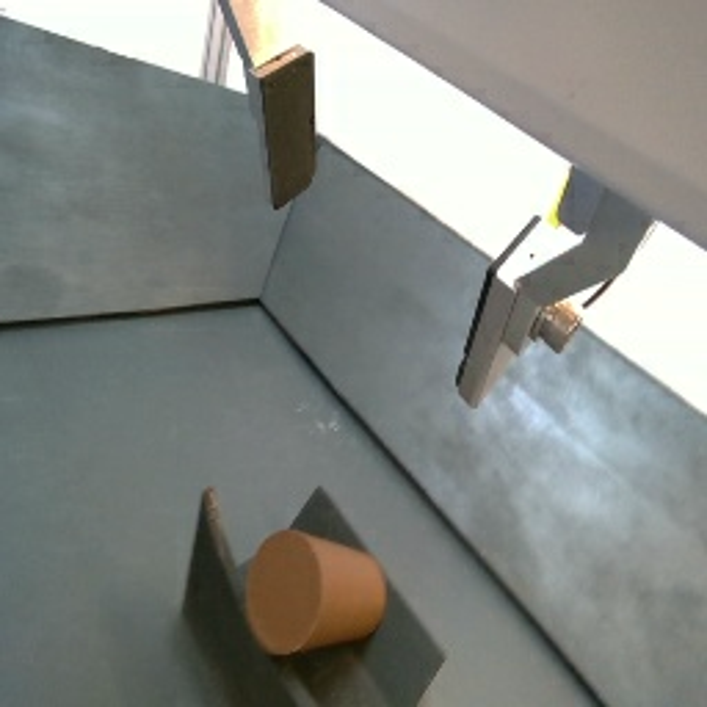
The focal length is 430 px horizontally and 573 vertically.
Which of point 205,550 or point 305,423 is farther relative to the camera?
point 305,423

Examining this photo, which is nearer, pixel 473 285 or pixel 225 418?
pixel 225 418

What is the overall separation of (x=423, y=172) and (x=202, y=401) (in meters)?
0.407

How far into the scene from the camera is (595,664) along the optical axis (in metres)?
0.323

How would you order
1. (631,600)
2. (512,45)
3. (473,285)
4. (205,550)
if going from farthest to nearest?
(473,285), (631,600), (205,550), (512,45)

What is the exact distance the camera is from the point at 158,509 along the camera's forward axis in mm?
301

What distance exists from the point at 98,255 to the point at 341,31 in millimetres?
475

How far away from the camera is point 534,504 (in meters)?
0.374

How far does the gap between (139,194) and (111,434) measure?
211 millimetres

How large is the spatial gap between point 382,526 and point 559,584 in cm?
14.6

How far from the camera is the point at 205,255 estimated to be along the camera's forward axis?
0.497 m

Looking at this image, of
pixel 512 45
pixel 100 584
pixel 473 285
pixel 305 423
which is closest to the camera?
pixel 512 45

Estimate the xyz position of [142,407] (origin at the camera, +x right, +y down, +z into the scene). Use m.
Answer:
(-0.170, 0.032, 0.361)

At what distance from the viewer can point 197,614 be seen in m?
0.246

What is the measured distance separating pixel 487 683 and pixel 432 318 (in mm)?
265

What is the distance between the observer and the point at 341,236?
550 millimetres

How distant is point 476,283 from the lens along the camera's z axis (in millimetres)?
475

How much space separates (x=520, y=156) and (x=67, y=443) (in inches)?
20.97

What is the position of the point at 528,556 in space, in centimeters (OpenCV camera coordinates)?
(15.4, 12.6, 36.0)

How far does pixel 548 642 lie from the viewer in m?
0.343

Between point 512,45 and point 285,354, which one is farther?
point 285,354

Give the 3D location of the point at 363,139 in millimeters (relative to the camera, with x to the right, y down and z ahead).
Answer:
(28, -257, 680)

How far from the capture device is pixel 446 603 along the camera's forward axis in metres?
0.334
